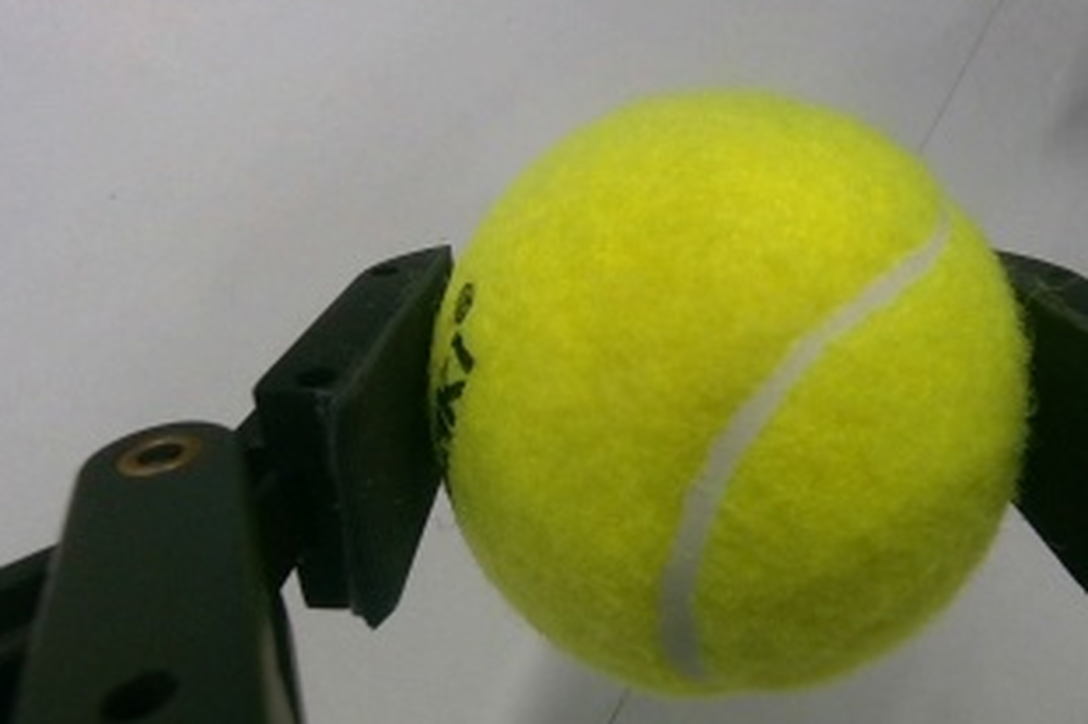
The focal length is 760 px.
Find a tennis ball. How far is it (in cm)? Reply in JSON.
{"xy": [729, 355], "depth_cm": 5.4}
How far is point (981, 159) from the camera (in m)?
0.238
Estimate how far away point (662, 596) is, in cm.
6.0
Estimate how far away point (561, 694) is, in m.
0.162
